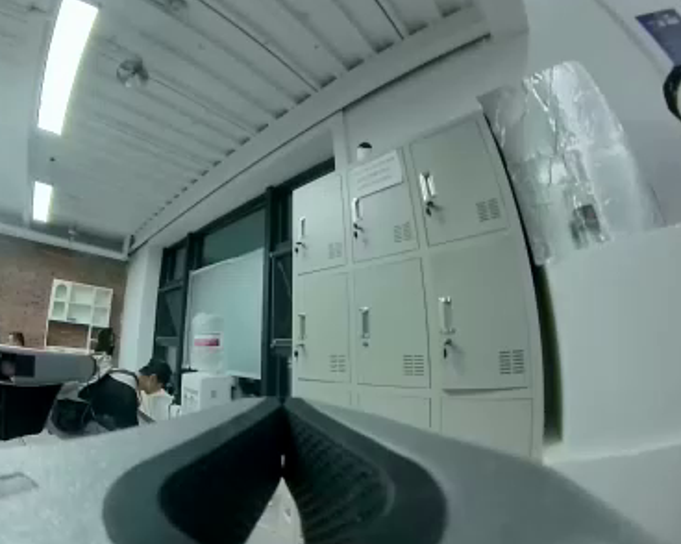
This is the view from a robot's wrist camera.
How far from the camera would you say the spot at pixel column 343, row 193 is, in cm? Reply in plain English.
In camera coordinates, the spot at pixel column 343, row 193 has a depth of 118.6 cm.

Please report the distance between the lens and the spot at pixel column 132, row 45. Measure in cm. Reply in plain English.
From the viewpoint of this photo, the spot at pixel column 132, row 45 is 117.1 cm away.

What's the distance to the spot at pixel column 332, row 98 from the camera position, in cm? Reply in plain English.
The spot at pixel column 332, row 98 sits 185.2 cm from the camera.

What depth would a depth sensor at the camera report for the spot at pixel column 37, row 354, in cm? Reply in plain English.
In this image, the depth of the spot at pixel column 37, row 354 is roughly 14.3 cm.

Compute the depth of the spot at pixel column 437, row 245 in camera coordinates. Measure in cm. Reply in plain English.
The spot at pixel column 437, row 245 appears at a camera distance of 92.4 cm.

Of the two, the spot at pixel column 408, row 100 and the spot at pixel column 461, row 420, which one is farther back? Reply in plain English.
Seen from the camera, of the spot at pixel column 408, row 100 and the spot at pixel column 461, row 420 the further one is the spot at pixel column 408, row 100.

how far apart the spot at pixel column 343, row 193 and the spot at pixel column 132, row 45
Measure in cm. Reply in plain English.
Taking depth into account, the spot at pixel column 343, row 193 and the spot at pixel column 132, row 45 are 175.8 cm apart.

Report the point-to-point distance between the spot at pixel column 461, row 420 and the spot at pixel column 408, row 100. Measure in cm. Reply in plain English.
The distance of the spot at pixel column 461, row 420 from the spot at pixel column 408, row 100 is about 171.6 cm.

